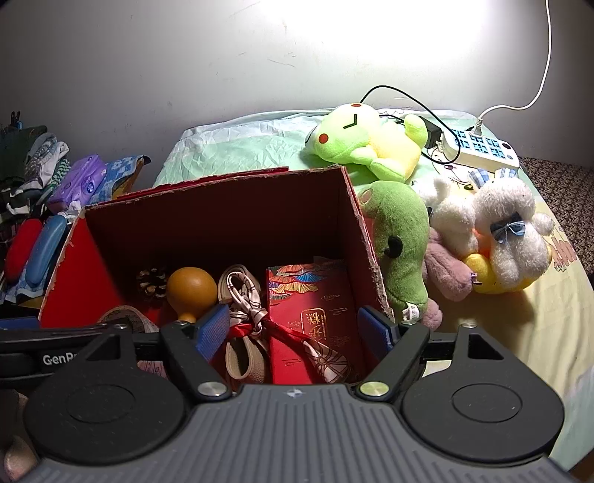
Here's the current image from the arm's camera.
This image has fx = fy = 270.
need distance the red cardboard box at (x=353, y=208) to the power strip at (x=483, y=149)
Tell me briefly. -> Looks like 42.4cm.
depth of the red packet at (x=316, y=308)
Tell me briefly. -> Approximately 25.7cm.
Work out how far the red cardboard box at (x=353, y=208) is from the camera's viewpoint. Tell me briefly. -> It's about 21.5cm away.
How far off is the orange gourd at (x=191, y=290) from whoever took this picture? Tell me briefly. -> 27.2cm or so.
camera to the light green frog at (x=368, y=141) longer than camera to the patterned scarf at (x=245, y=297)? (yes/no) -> Yes.
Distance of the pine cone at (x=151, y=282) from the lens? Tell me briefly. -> Close to 29.9cm.
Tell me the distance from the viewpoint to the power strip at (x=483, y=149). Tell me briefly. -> About 43.6cm from the camera.
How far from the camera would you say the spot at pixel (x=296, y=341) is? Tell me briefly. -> That's 22.9cm.
